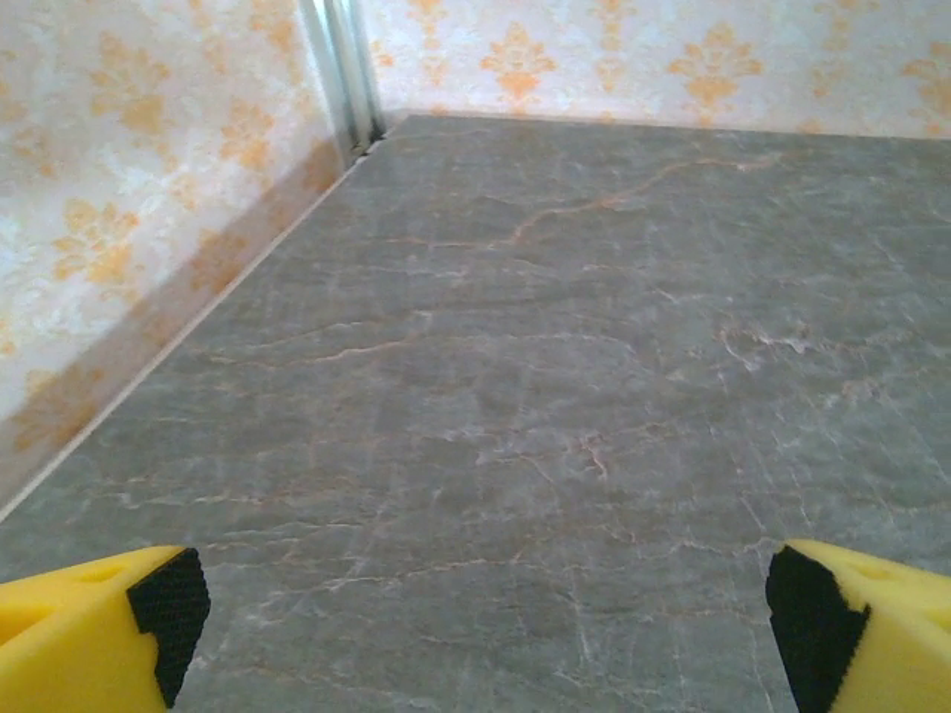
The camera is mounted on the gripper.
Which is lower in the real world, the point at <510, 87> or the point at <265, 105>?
the point at <510, 87>
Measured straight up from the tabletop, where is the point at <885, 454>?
0 mm
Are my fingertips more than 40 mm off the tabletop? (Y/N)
Y
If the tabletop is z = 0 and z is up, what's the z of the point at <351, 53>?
52 mm
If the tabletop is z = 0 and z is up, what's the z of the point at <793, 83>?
28 mm
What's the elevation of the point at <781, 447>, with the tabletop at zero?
0 mm
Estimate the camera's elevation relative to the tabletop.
193 mm
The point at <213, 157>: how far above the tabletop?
38 mm
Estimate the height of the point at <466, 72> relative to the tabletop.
32 mm
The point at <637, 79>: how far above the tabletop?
28 mm
